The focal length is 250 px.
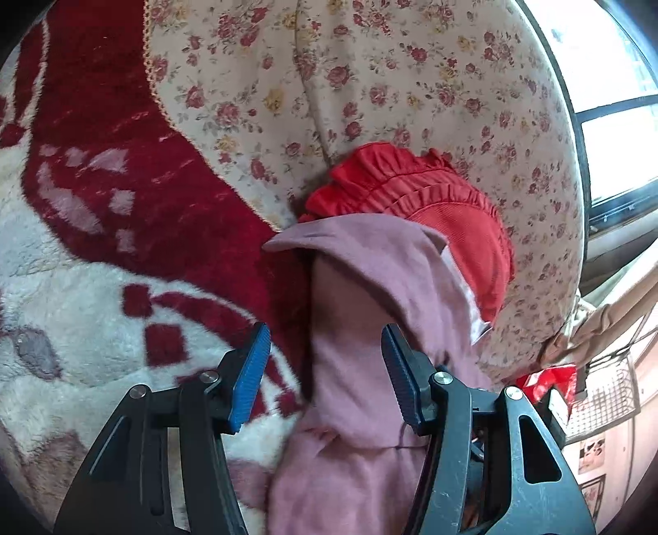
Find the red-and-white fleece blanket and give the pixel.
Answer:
(82,288)

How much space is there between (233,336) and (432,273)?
183 mm

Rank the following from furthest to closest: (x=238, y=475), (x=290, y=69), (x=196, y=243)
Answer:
(x=290, y=69) > (x=196, y=243) > (x=238, y=475)

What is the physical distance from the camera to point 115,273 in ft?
0.308

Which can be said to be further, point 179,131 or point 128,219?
point 179,131

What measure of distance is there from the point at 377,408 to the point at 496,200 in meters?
0.393

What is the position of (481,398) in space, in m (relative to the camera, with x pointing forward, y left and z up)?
(0.070, -0.056, -0.047)

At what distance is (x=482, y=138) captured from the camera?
11.25 inches

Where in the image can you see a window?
(617, 124)

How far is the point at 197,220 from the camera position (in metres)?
0.145

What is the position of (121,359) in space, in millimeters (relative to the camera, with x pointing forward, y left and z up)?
(81, 91, -40)

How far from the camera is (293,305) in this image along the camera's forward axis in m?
0.184

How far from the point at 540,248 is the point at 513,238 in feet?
0.337

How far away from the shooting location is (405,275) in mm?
196

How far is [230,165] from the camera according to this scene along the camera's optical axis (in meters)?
0.223

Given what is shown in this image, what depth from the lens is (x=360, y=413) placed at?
0.141 meters

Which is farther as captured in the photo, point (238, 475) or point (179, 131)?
point (179, 131)

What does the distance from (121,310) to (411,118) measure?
0.344m

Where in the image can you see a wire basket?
(609, 391)

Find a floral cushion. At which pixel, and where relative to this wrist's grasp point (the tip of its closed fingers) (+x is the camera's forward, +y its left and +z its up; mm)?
(391,82), offset (115, -82, 267)

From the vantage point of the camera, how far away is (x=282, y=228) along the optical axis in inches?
9.98
